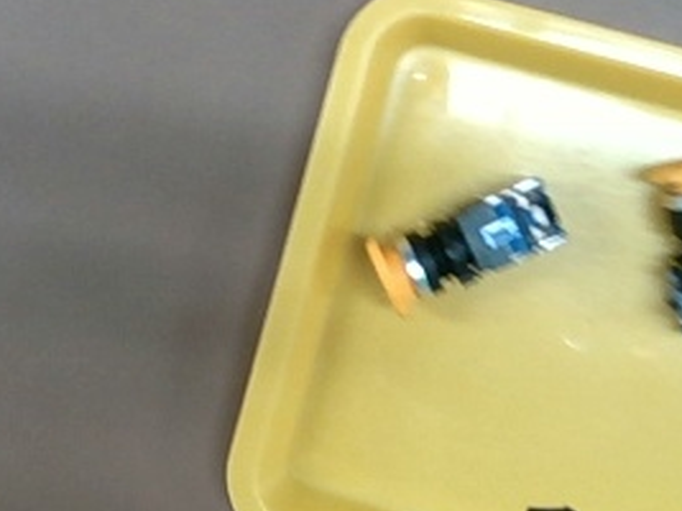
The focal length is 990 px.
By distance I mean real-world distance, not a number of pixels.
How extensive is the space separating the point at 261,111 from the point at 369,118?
0.170 ft

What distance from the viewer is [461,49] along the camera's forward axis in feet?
1.452

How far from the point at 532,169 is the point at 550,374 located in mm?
94

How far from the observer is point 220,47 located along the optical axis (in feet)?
1.493

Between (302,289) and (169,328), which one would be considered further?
(169,328)

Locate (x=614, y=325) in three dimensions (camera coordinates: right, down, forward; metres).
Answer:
(0.123, 0.031, 0.456)

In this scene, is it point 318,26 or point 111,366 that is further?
point 111,366

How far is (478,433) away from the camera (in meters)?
0.468

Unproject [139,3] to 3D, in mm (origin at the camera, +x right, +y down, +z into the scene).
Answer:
(-96, -119, 456)

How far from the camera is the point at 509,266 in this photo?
0.457m

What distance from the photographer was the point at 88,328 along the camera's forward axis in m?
0.481

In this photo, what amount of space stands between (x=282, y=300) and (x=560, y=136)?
0.145 metres

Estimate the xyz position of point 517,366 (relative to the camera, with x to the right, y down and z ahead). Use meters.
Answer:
(0.080, 0.050, 0.463)

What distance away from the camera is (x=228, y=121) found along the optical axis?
0.460 meters

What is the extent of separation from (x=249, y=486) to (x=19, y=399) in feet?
0.416

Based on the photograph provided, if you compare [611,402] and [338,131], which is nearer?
[338,131]

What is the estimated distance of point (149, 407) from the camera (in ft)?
1.583

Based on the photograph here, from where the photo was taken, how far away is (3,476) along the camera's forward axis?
49.6cm

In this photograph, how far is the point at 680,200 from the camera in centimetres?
42.0

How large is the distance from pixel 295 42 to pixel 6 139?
0.149m

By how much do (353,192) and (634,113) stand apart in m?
0.130
